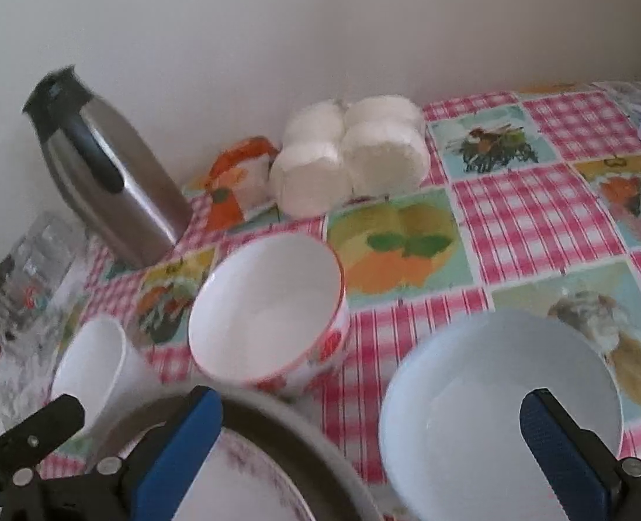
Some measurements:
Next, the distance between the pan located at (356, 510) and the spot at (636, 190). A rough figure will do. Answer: Approximately 0.33 m
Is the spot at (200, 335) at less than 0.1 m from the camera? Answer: No
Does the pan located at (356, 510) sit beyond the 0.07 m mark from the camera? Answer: Yes
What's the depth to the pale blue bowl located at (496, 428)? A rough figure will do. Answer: Approximately 0.15 m
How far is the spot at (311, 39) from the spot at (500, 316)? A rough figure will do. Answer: Approximately 0.41 m
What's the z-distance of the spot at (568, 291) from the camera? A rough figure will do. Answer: Approximately 0.20 m
